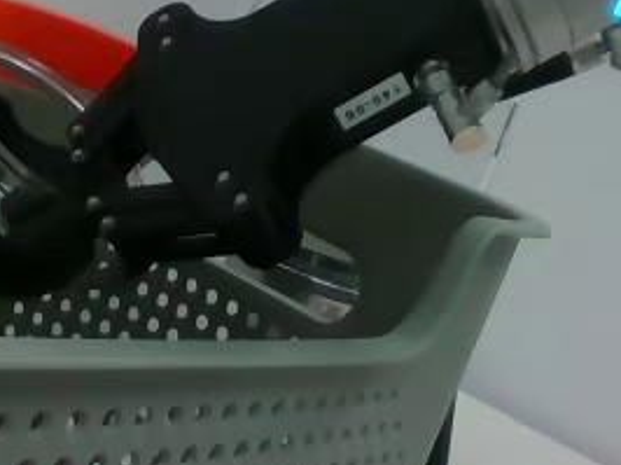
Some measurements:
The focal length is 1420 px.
**Question:** Looking at this photo, what's the depth of the point at (493, 363) (mm)?
**Answer:** Close to 1039 millimetres.

**Question:** If I'm looking through this camera, how far away is the point at (267, 323) (mm)?
**Answer:** The point at (267, 323) sits about 511 millimetres away.

**Question:** I need to know: is the point at (360, 410) over 500 millimetres from the camera? Answer yes or no.
**Answer:** no

**Question:** Estimate depth: the point at (465, 68). Use mm.
**Answer:** The camera is 379 millimetres from the point at (465, 68).

**Question:** Does the point at (342, 10) lie farther from the camera than the point at (391, 314)? Answer yes or no.
**Answer:** no

**Question:** depth of the point at (486, 10)
Use mm.
**Answer:** The camera is 371 millimetres from the point at (486, 10).

**Question:** Let me check the distance from the point at (486, 10) to the point at (391, 314). Use mm.
**Answer:** Approximately 135 millimetres.

